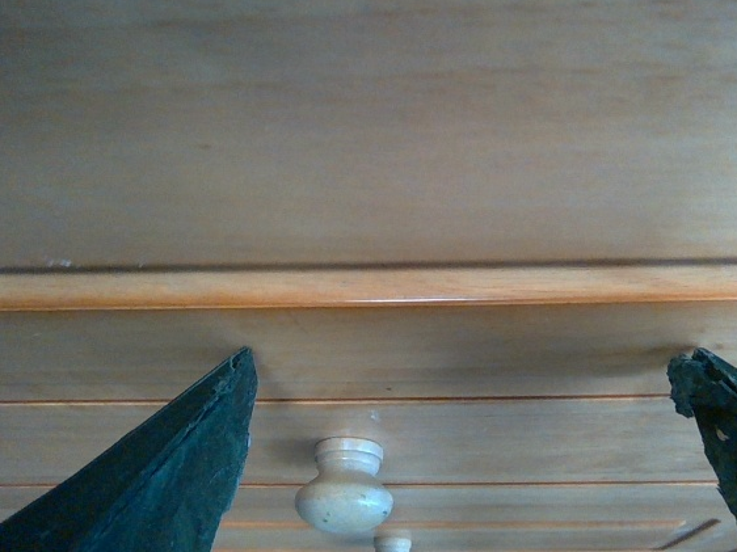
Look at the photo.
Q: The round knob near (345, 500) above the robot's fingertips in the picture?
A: no
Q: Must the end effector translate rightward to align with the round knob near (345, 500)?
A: no
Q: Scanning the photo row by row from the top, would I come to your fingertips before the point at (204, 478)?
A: yes
